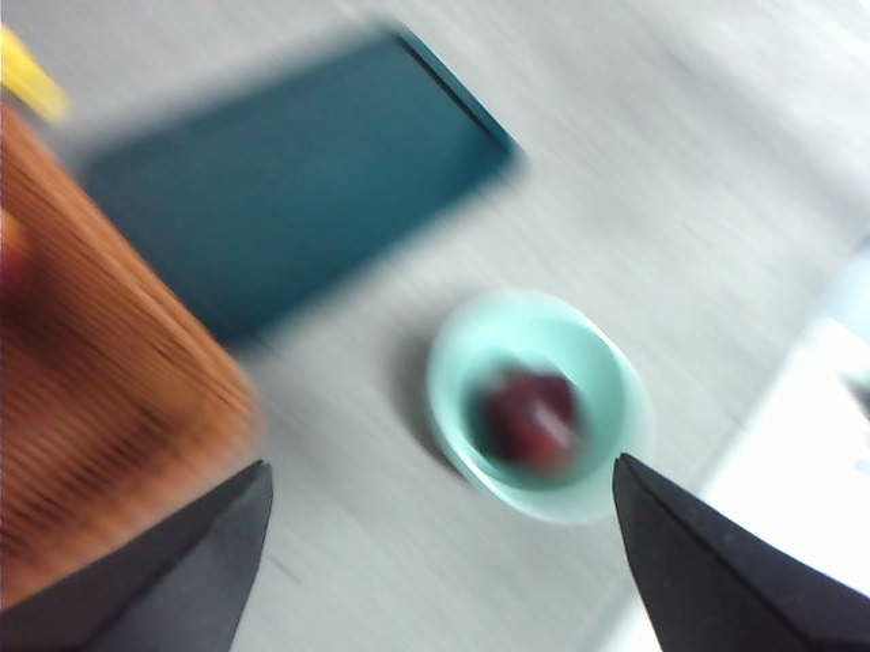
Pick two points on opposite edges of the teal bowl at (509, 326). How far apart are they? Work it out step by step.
True span ≈ 12.0 cm
Edge pixels: (480, 486), (592, 324)
Apparent span = √((592 - 480)² + (486 - 324)²) = 197 px
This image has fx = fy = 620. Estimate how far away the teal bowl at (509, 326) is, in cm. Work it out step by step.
Distance from the camera = focal length · true span / apparent span = 620 · 12.0 / 197 = 37.8 cm
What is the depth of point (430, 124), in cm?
45.6
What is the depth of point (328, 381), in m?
0.357
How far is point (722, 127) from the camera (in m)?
0.573
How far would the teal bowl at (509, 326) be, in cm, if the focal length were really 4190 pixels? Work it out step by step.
Distance from the camera = focal length · true span / apparent span = 4190 · 12.0 / 197 = 255.2 cm
